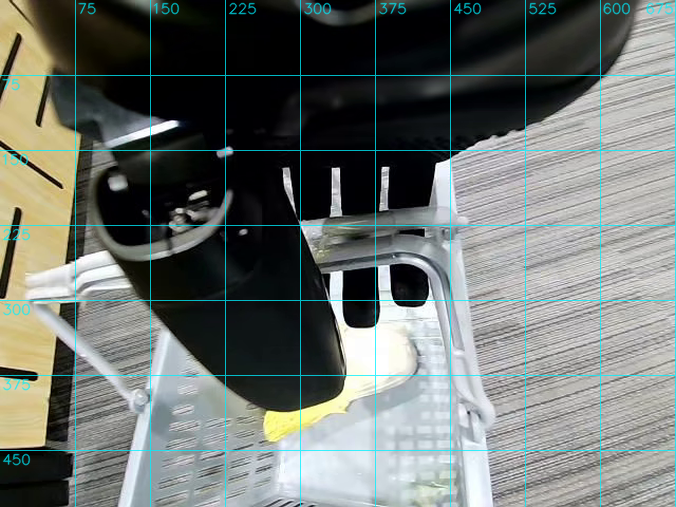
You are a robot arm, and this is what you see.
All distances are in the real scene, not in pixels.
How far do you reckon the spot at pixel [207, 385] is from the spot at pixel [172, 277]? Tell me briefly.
Roughly 13 in in a straight line.
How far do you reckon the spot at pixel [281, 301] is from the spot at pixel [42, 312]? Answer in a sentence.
The distance is about 8 in.
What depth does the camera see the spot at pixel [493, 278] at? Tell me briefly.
25 in or so.
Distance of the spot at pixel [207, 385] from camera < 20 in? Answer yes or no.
Yes
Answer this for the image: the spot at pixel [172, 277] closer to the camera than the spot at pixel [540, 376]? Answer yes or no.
Yes
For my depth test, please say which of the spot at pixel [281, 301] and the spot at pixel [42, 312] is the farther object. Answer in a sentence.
The spot at pixel [42, 312] is more distant.
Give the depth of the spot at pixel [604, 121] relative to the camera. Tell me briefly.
Roughly 30 in from the viewpoint.
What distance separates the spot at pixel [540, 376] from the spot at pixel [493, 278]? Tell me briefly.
Around 7 in, point to point.
